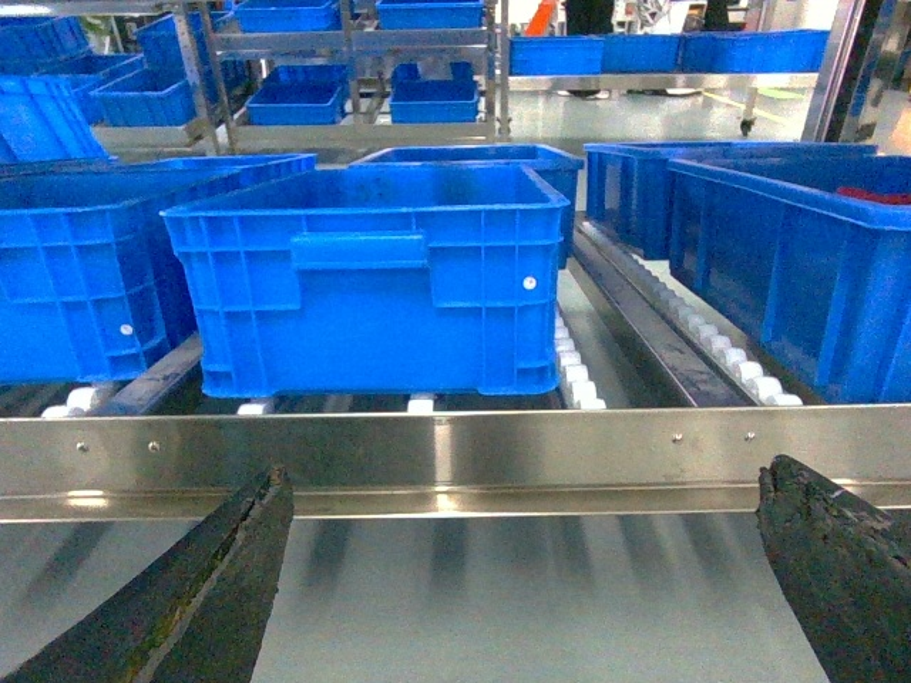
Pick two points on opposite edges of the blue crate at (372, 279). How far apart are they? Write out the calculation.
True size ~ 29.8 cm
Edge pixels: (187, 282), (556, 278)
Size in pixels = sqrt((556 - 187)**2 + (282 - 278)**2) = 369 px
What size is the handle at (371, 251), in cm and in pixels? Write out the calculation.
True size ~ 10.1 cm
Edge pixels: (292, 251), (426, 251)
Size in pixels = 426 - 292 = 134 px
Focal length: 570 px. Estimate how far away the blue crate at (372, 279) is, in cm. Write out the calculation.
Depth = focal length * true size / size in pixels = 570 * 29.8 / 369 = 46.0 cm
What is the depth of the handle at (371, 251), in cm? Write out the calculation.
Depth = focal length * true size / size in pixels = 570 * 10.1 / 134 = 43.0 cm
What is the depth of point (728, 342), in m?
0.560
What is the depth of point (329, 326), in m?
0.468
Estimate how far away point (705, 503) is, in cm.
46.7
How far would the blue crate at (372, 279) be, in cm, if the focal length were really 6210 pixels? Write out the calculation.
Depth = focal length * true size / size in pixels = 6210 * 29.8 / 369 = 501.5 cm
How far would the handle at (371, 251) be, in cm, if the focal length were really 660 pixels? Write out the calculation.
Depth = focal length * true size / size in pixels = 660 * 10.1 / 134 = 49.7 cm
